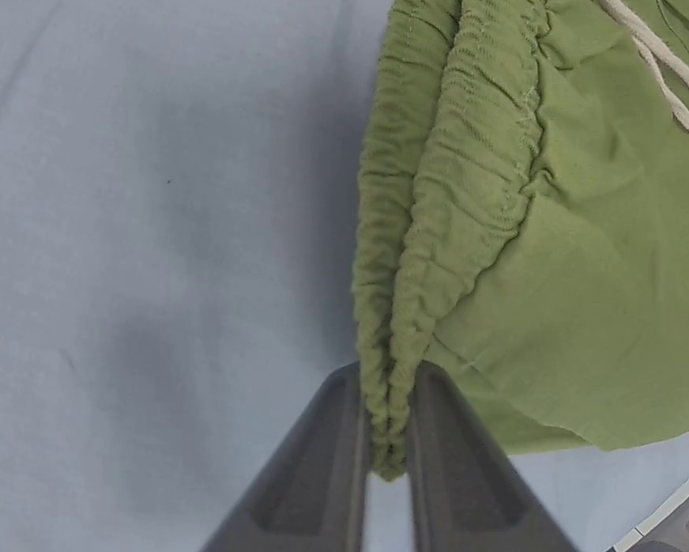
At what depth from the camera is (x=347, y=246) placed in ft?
0.364

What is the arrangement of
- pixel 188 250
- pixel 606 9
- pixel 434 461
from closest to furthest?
pixel 434 461 < pixel 188 250 < pixel 606 9

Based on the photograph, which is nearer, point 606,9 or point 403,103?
point 403,103

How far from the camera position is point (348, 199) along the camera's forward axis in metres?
0.110

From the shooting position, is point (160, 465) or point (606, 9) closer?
point (160, 465)

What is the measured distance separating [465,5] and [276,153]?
0.201 feet

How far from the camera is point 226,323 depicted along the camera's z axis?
0.320 ft

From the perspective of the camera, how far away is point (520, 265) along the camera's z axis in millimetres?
95

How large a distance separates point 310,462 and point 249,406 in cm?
3.4

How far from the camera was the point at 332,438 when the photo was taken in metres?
0.079

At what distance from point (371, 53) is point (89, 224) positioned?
8.6 centimetres

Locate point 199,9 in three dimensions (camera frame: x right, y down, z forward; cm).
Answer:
(-3.7, -6.2, 8.2)

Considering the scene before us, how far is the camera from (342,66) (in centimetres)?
10.2

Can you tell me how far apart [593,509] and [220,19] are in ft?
0.950

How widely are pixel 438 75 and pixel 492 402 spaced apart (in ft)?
0.328

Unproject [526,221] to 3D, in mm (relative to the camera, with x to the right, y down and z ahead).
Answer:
(43, -12, 91)

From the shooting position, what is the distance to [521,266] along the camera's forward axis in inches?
3.74

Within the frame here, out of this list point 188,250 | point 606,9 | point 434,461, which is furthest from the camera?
point 606,9

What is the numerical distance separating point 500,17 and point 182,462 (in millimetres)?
136

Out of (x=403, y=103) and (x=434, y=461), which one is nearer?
(x=434, y=461)

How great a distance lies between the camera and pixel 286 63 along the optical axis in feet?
0.311

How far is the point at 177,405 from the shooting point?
9.5 centimetres

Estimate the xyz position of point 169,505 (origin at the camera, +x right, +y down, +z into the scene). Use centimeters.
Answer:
(-4.3, 5.9, 9.7)
